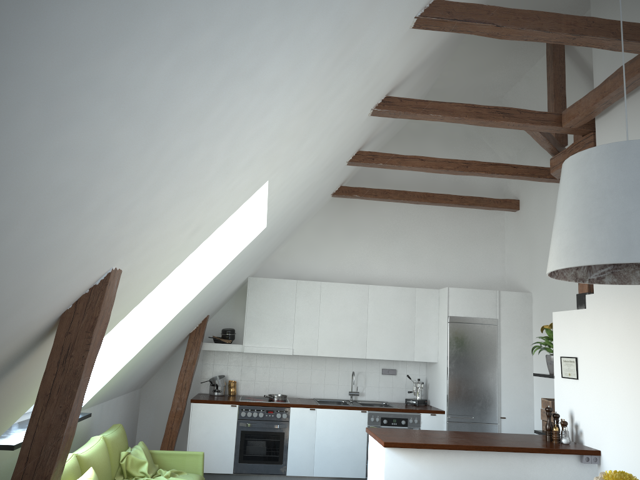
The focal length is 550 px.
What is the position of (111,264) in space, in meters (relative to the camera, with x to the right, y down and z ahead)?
(-0.87, 0.10, 2.31)

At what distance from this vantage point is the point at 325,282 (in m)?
6.87

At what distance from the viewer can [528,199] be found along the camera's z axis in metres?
7.10

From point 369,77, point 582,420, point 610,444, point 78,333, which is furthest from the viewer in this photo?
point 582,420

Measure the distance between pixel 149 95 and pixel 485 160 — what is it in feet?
23.1

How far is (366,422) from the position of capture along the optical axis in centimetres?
634

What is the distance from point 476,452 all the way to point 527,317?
9.85ft

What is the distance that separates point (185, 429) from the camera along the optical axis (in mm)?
6829

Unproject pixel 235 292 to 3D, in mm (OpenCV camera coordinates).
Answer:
(-1074, 675, 7082)

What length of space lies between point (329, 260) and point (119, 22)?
6.31 m

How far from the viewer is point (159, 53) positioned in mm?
1366

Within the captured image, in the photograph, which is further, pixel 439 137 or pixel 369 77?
pixel 439 137

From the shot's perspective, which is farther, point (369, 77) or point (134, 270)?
point (369, 77)

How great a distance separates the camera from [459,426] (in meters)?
6.41

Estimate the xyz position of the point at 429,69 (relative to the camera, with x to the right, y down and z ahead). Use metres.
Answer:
(1.08, -1.68, 5.46)

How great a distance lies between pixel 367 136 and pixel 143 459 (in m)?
3.57

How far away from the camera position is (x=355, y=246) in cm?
747

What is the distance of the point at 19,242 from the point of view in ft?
5.04

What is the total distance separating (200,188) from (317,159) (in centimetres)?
196

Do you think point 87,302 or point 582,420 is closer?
point 87,302

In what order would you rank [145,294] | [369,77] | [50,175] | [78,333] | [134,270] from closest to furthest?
[50,175] → [78,333] → [134,270] → [145,294] → [369,77]

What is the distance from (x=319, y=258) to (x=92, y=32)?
6.33 metres

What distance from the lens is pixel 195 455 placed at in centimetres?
488
